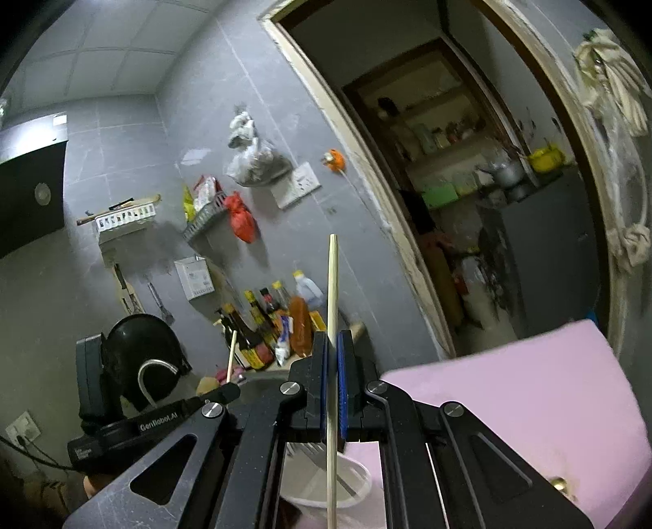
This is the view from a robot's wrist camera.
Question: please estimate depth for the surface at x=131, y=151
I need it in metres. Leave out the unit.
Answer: 0.786

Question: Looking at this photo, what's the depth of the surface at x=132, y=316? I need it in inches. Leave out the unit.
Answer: 24.8

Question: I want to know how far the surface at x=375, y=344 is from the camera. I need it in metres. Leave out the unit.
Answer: 0.845

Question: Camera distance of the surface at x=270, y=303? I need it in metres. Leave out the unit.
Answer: 0.926

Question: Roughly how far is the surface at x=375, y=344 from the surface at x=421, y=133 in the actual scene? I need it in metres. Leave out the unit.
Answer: 1.597

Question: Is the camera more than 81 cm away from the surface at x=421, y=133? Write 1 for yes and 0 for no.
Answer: 1

